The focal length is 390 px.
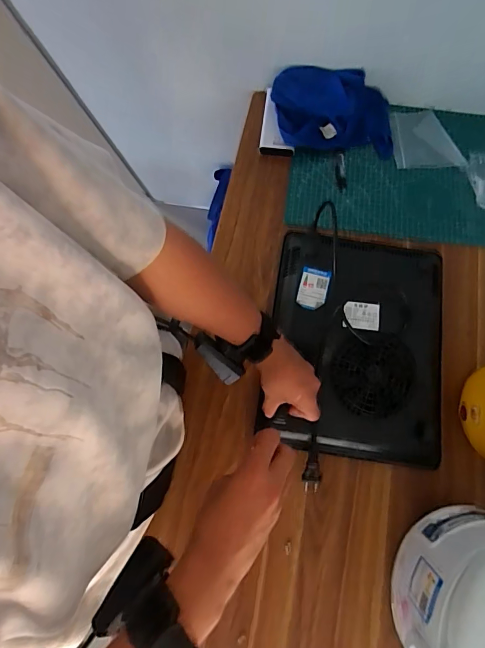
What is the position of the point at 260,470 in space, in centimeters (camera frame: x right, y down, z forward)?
(2.0, 13.5, 39.2)

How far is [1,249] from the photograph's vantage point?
22.6cm

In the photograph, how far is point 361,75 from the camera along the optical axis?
2.115 feet

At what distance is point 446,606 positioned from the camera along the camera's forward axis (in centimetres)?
41.3

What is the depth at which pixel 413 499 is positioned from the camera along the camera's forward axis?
631 mm

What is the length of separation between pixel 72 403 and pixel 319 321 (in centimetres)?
39.7

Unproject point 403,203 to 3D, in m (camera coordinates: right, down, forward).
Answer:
(0.297, -0.224, 0.669)

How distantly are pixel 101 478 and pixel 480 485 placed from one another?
553 mm

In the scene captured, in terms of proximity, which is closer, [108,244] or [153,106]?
[108,244]

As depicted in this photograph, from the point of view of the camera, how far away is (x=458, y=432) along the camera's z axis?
0.631m

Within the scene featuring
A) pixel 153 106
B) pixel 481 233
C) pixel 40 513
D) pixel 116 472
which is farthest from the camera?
pixel 153 106

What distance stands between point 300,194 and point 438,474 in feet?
1.733

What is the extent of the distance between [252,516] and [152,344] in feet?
0.585

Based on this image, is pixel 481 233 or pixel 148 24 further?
pixel 148 24

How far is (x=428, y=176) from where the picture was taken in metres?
0.682

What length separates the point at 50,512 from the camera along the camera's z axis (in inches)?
11.36

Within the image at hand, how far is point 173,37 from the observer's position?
80.9cm

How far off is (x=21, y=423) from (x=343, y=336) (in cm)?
44.0

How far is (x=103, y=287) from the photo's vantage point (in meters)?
0.297

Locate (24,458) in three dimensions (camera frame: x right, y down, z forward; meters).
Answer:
(-0.131, 0.079, 0.264)

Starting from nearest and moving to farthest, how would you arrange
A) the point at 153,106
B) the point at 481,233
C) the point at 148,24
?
1. the point at 481,233
2. the point at 148,24
3. the point at 153,106

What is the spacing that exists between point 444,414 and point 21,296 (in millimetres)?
644
